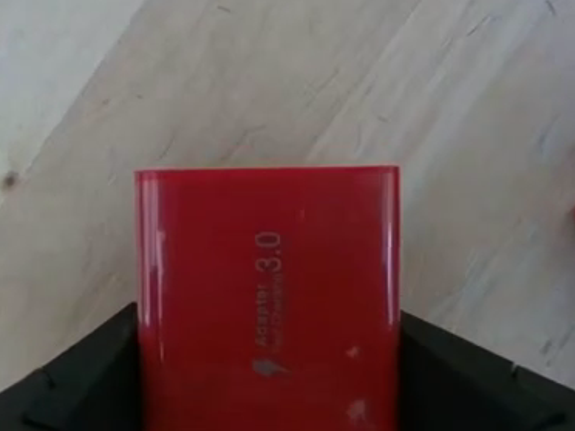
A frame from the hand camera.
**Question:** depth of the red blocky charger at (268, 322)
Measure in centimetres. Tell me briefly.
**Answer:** Maybe 8.3 cm.

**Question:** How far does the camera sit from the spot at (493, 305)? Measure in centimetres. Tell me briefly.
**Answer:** That's 11.4 cm.

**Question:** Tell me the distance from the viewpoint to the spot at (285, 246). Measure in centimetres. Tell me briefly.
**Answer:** The camera is 8.4 cm from the spot at (285, 246).

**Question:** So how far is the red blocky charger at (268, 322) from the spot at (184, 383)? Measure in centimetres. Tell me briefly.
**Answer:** Straight line: 1.7 cm.

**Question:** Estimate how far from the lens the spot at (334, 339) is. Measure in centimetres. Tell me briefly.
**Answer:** The camera is 8.5 cm from the spot at (334, 339).

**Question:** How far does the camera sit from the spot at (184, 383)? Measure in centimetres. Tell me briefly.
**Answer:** 8.1 cm from the camera.

